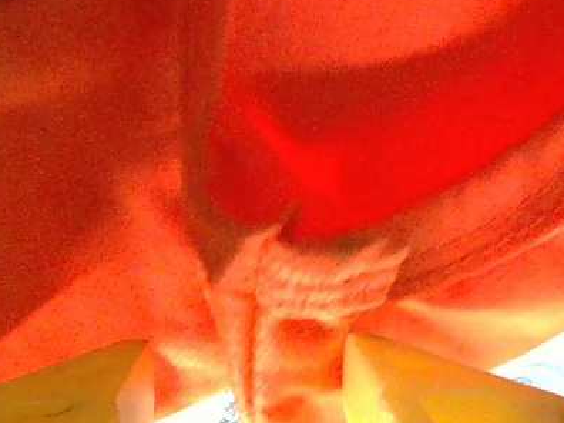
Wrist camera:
Measure how far the wrinkly orange-red t-shirt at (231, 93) sits above or below the gripper's centerline in the wrist view. In centimeters, please. Round it.
up by 4 cm
the depth at the wrinkly orange-red t-shirt (centimeters)? Round it.
10 cm
